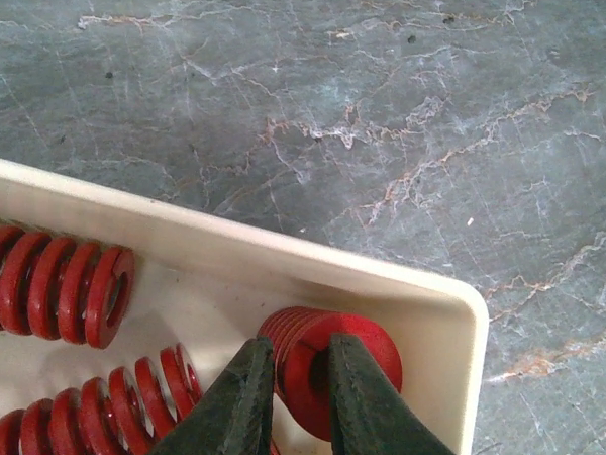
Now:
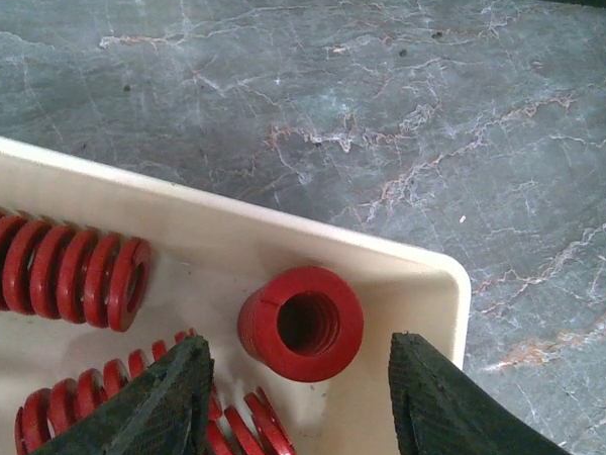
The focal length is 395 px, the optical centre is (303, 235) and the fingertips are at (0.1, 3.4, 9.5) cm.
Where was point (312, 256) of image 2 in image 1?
[315, 275]
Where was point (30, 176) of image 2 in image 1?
out of view
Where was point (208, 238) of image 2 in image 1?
[198, 250]
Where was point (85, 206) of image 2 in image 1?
[59, 216]
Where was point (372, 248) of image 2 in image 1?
[380, 274]
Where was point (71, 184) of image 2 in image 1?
[40, 197]
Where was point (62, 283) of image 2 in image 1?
[33, 297]
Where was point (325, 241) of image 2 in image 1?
[329, 265]
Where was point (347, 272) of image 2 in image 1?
[353, 290]
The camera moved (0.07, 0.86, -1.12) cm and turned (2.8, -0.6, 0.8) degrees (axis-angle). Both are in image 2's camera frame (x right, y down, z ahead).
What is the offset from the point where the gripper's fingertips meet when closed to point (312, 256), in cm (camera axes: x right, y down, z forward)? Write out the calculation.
Same point in image 1: (315, 275)
Lens distortion: small
With the camera's turn undone = (315, 275) rotated by (-2.8, 0.6, -0.8) degrees = (320, 294)
Disparity in y = 294 − 256 = 38 px
Pixels from centre = 294 − 235 = 59 px
Depth = (focal length × move down − pixels from centre × move ahead) / disparity = (395 × 0.86 − 59 × (-1.12)) / 38 = (339.7 − (-66.08)) / 38 = 405.78 / 38 = 10.7 cm
Right of the camera = (x − centre x) × depth / focal length = (312 − 303) × 10.7 / 395 = 0.2 cm
Down from the camera = (y − centre y) × depth / focal length = (256 − 235) × 10.7 / 395 = 0.6 cm
From the fingertips = (right, down, depth) − fingertips = (0.2, 0.6, 10.7) − (0.1, 3.4, 9.5) = (0.1, -2.8, 1.2) cm
Between the fingers? no
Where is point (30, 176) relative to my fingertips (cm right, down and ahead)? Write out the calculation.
Same point in image 1: out of view, so can't triangulate
Estimated depth ≈ 9.6 cm
Right of the camera = (x − centre x) × depth / focal length = (30 − 303) × 9.6 / 395 = -6.6 cm
Down from the camera = (y − centre y) × depth / focal length = (176 − 235) × 9.6 / 395 = -1.4 cm
From the fingertips = (right, down, depth) − fingertips = (-6.6, -1.4, 9.6) − (0.1, 3.4, 9.5) = (-6.7, -4.8, 0.1) cm
Between the fingers? no
